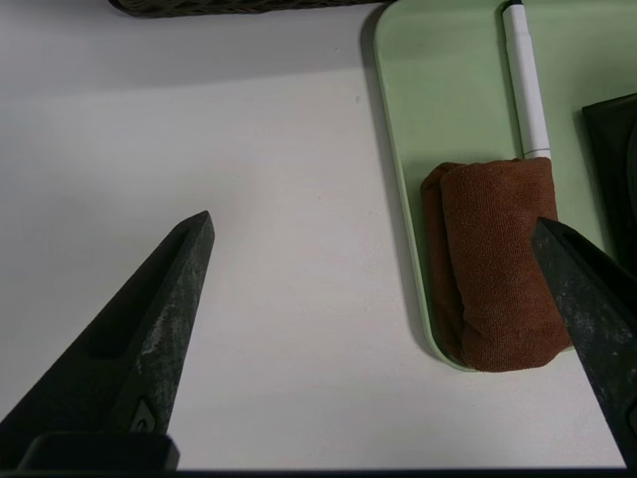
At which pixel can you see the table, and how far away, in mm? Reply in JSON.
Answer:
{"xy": [179, 166], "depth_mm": 284}

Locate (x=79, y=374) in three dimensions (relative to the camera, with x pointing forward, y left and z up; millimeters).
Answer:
(72, 39, -22)

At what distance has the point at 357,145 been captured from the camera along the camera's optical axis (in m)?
0.301

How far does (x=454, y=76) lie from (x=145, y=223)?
0.791 feet

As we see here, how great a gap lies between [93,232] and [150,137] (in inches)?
2.76

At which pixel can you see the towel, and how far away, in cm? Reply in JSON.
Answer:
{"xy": [497, 265], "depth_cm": 24.4}

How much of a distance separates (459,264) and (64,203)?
0.249m

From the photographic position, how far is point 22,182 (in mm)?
271

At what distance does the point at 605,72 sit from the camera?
331 mm

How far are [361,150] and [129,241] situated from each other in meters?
0.165

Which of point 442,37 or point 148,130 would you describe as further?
point 442,37

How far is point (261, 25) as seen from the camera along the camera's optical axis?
0.301 m

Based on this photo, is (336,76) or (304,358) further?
(336,76)

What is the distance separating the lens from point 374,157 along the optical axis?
302 mm

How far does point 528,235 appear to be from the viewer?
0.801ft

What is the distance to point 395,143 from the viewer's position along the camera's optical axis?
0.973 feet

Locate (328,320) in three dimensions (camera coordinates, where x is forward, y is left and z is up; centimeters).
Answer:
(28.6, -0.7, -5.5)

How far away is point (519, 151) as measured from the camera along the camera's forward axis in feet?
1.030

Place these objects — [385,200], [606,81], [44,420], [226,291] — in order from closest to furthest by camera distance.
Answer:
[44,420] < [226,291] < [385,200] < [606,81]
